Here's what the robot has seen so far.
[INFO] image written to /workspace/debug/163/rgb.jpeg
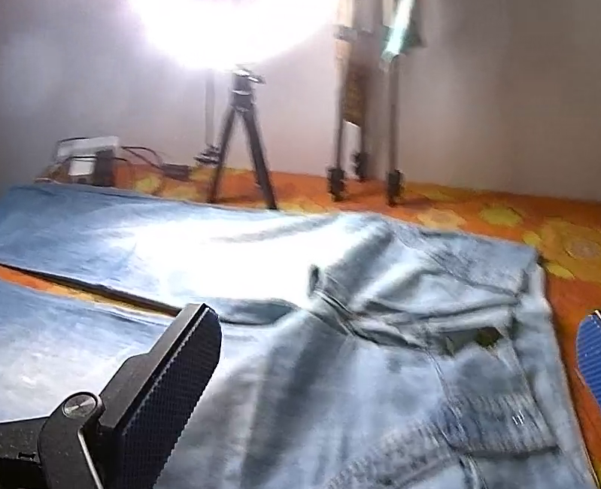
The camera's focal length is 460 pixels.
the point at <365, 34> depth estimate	57.2 cm
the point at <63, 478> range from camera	5.8 cm
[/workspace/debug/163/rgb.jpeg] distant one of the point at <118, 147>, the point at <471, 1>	the point at <118, 147>
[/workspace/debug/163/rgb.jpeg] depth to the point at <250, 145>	62.1 cm
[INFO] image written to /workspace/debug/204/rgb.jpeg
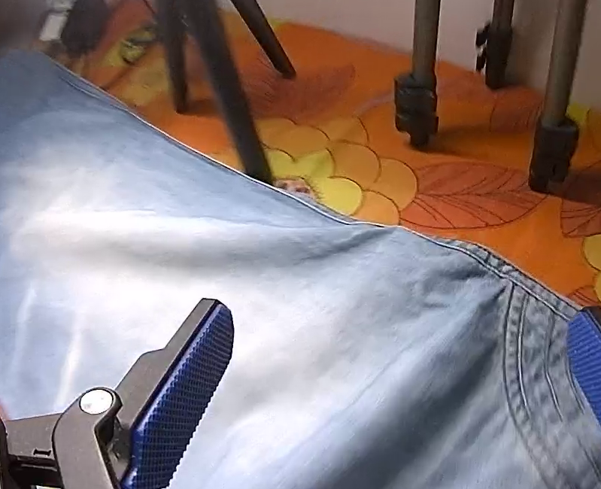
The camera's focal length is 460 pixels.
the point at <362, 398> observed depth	20.7 cm
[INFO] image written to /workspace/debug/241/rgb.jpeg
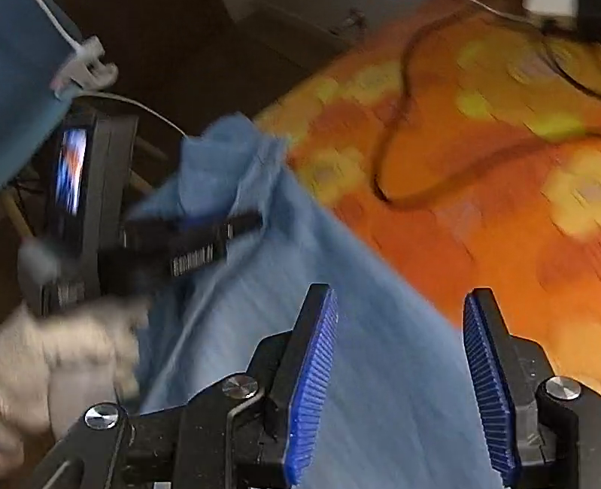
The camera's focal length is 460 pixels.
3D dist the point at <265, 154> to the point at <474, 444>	28.1 cm
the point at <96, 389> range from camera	22.3 cm
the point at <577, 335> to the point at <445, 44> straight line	31.0 cm
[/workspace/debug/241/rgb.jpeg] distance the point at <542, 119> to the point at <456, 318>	16.6 cm
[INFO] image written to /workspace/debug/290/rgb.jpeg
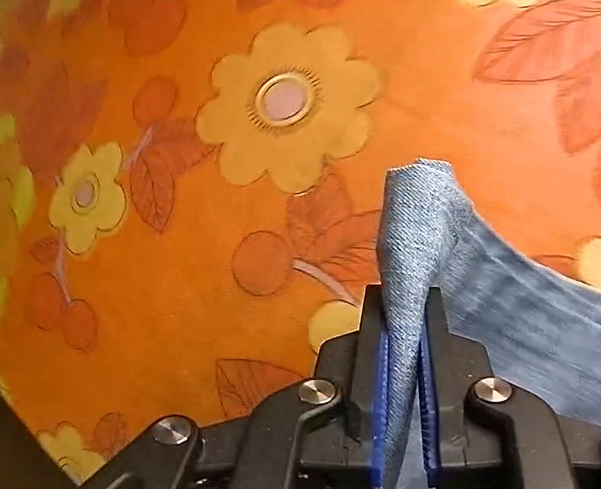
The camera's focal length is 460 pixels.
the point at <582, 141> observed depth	19.8 cm
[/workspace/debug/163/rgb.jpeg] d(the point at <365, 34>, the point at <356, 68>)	5.1 cm
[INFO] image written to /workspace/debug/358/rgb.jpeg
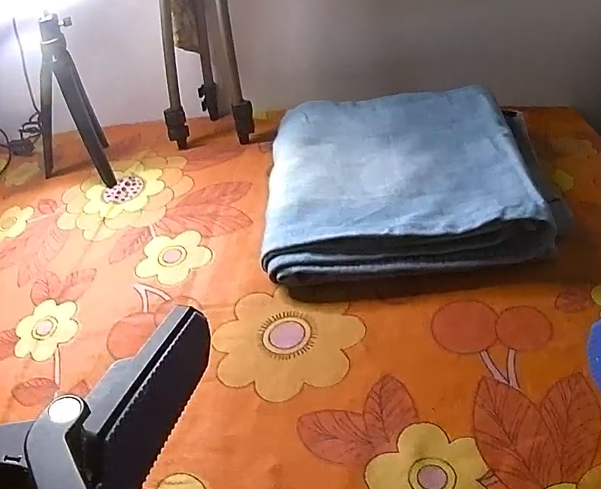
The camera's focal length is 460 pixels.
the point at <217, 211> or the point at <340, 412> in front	the point at <340, 412>
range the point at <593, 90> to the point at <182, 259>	57.3 cm
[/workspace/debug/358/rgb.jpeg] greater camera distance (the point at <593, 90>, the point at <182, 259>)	the point at <593, 90>
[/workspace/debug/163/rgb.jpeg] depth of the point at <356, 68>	60.9 cm
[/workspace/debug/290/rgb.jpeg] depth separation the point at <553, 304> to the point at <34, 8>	15.4 cm
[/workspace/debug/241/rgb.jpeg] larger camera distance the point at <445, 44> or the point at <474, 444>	the point at <445, 44>
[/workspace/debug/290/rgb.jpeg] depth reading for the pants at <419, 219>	12.2 cm
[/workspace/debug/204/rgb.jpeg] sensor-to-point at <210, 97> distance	38.3 cm
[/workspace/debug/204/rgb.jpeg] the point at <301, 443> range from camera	20.3 cm
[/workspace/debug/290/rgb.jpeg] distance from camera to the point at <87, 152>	26.8 cm
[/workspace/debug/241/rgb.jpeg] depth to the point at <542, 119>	29.3 cm
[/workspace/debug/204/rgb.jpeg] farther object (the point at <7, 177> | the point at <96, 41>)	the point at <96, 41>
